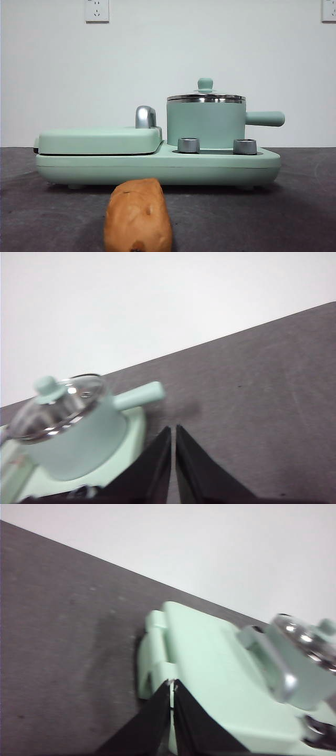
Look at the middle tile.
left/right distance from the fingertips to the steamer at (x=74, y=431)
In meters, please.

0.13 left

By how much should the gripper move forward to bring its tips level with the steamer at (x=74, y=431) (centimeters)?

17

